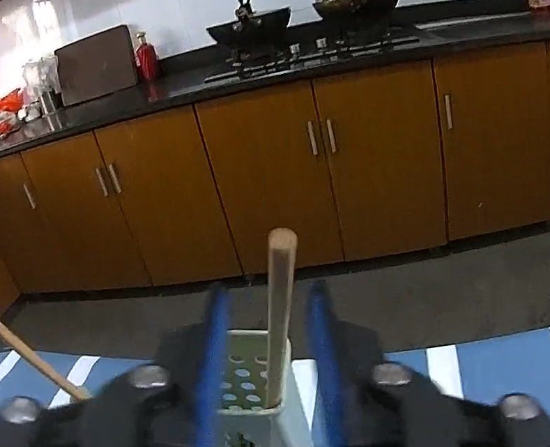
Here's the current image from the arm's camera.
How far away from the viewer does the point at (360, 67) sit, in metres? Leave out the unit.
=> 1.20
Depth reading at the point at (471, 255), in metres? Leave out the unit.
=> 1.45
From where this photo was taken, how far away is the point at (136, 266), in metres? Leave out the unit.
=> 1.63
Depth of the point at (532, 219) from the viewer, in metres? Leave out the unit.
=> 1.38
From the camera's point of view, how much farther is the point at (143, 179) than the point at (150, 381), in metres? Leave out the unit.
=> 1.36
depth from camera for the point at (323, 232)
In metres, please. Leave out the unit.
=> 1.48
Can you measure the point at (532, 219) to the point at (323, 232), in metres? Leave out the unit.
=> 0.79
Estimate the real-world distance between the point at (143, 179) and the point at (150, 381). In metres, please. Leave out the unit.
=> 1.44
